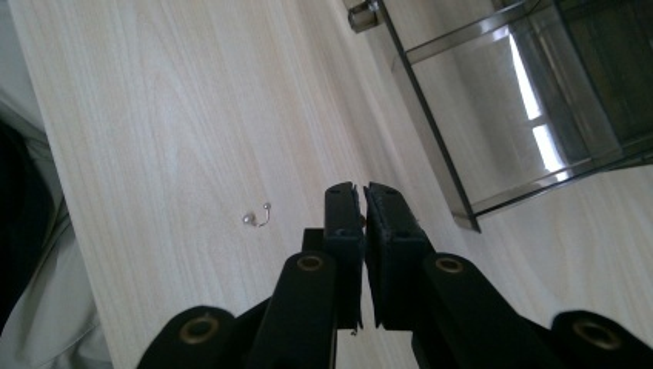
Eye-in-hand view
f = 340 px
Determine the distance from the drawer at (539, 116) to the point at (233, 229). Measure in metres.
0.179 meters
